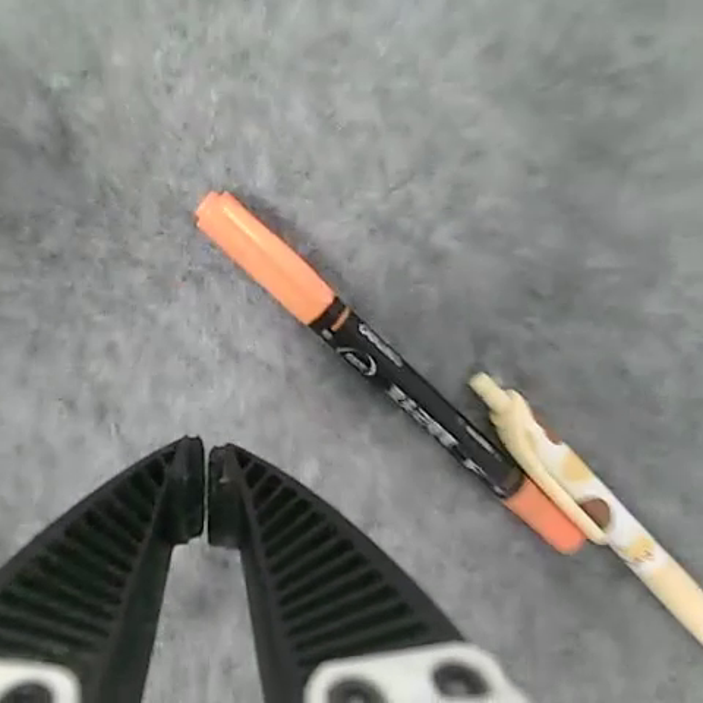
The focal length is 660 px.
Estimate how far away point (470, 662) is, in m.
0.076
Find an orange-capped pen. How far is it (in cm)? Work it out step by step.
Pixel: (273, 264)
Edge pixels: (203, 200), (579, 547)
Size in pixels = √((579 - 203)² + (547 - 200)²) = 512 px
True size ≈ 14.5 cm
Depth = focal length · true size / size in pixels = 660 · 14.5 / 512 = 18.7 cm
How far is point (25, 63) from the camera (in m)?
0.175
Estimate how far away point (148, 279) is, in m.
0.181
